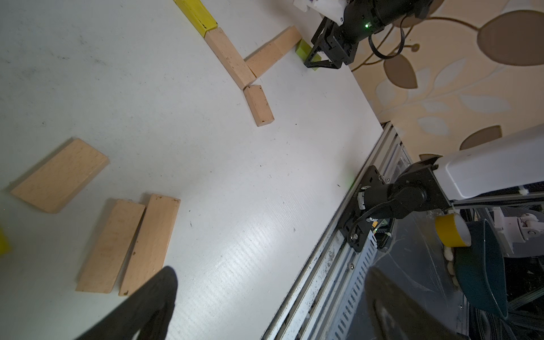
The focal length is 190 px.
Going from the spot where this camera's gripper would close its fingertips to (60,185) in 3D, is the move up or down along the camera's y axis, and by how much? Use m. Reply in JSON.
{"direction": "up", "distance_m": 0.037}

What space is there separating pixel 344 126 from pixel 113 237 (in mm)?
437

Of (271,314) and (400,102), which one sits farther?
(400,102)

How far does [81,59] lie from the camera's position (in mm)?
200

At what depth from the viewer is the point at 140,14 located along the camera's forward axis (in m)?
0.243

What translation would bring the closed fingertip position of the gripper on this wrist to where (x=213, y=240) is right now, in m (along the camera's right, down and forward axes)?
(-0.069, 0.031, 0.136)

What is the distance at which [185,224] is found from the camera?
21.8 centimetres

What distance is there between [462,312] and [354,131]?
595 mm

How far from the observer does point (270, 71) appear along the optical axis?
1.143ft

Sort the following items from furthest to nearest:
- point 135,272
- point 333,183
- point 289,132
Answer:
point 333,183 > point 289,132 > point 135,272

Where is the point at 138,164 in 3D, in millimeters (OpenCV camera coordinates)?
(-144, -5, 206)

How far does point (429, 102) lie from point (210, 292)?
2.088 ft

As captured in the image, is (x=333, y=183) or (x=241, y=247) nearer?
(x=241, y=247)

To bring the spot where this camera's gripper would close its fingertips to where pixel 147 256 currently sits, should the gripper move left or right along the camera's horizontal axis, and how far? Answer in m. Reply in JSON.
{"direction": "left", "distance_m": 0.119}

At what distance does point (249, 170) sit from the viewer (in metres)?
0.278

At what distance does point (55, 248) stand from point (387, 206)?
16.95 inches

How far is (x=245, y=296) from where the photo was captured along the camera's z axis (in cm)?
23.7

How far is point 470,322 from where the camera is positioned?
559 mm

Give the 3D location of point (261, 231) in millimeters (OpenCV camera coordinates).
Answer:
(-12, 82, 267)

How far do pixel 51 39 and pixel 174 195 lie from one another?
189 mm

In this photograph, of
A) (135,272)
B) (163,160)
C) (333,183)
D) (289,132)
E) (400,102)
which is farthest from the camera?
(400,102)

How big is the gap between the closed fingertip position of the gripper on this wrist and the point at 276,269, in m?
0.191

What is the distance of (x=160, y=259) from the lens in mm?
188

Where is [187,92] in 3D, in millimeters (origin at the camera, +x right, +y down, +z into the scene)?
(-111, -97, 254)

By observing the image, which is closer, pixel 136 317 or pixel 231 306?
pixel 136 317

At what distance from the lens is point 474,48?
40.4 centimetres

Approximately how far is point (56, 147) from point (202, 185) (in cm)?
13.4
